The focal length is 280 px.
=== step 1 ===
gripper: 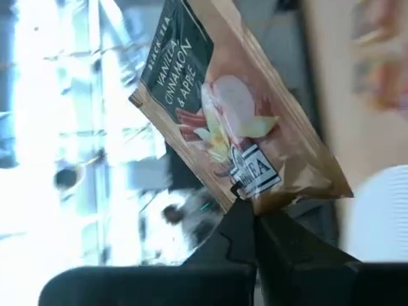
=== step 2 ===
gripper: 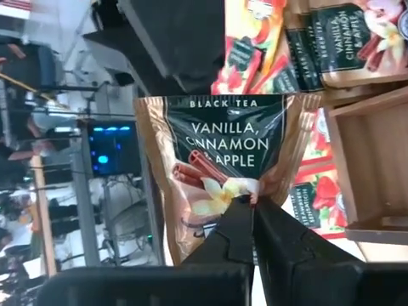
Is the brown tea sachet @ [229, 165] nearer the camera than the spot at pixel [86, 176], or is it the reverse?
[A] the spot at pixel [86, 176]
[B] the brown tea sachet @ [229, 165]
[B]
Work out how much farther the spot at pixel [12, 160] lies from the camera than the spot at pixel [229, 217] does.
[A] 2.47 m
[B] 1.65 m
[A]
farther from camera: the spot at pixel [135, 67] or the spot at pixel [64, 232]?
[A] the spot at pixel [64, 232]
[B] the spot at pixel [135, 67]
[A]
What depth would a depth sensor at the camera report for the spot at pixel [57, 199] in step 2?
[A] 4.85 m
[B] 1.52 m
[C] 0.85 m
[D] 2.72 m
[D]
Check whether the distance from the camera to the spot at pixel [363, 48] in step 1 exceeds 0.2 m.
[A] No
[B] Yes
[B]
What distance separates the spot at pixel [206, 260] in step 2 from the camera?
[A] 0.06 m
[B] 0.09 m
[A]
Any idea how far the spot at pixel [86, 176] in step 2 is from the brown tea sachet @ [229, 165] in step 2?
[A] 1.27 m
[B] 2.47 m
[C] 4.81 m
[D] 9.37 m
[B]
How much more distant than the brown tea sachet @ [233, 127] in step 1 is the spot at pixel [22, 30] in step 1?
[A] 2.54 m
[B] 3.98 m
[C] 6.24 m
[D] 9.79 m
[A]
